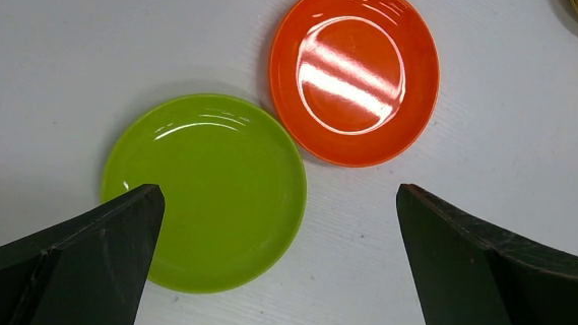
### sideways move needed to align with the orange plate at (355, 74) (centimetres)?
5.8 cm to the right, approximately.

### Which way is the lime green plate at (226, 166) from the gripper, left or right?
I'm going with left.

### Give me the range from the camera to the orange plate at (355, 74). Measure in centimetres.
Depth: 33.5 cm.

